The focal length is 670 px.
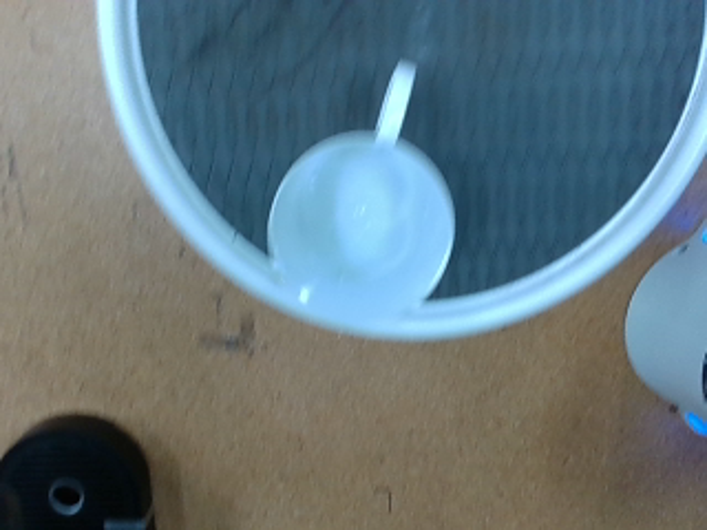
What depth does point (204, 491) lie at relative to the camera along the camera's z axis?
0.578 metres

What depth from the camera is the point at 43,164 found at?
513 millimetres

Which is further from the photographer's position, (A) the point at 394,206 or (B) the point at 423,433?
(B) the point at 423,433

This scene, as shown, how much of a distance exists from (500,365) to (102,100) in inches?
14.60

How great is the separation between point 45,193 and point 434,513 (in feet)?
1.349

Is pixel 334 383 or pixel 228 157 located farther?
pixel 334 383

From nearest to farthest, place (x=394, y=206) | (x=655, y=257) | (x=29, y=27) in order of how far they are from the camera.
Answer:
(x=394, y=206) → (x=29, y=27) → (x=655, y=257)

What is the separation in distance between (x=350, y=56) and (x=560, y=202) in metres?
0.128

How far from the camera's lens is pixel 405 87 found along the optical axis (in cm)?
27.2

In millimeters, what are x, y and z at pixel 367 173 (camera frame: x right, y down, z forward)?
(1, -42, 310)

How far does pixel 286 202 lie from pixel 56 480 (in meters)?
0.394

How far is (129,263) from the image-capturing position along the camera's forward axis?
53.2 centimetres

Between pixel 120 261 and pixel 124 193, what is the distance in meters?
0.054

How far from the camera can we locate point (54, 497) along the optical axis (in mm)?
547

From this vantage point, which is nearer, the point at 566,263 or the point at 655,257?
the point at 566,263

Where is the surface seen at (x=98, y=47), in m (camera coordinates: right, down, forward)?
(-0.193, -0.157, 0.494)

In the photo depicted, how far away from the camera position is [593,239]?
0.347 meters

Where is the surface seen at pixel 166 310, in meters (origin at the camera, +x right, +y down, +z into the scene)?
(-0.158, 0.037, 0.541)

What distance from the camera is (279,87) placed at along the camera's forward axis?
333 millimetres

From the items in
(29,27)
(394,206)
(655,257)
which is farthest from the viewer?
(655,257)

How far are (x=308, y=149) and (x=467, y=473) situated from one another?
35.6 centimetres

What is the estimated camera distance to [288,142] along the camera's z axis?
33.9cm

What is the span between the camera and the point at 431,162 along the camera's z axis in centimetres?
34.2
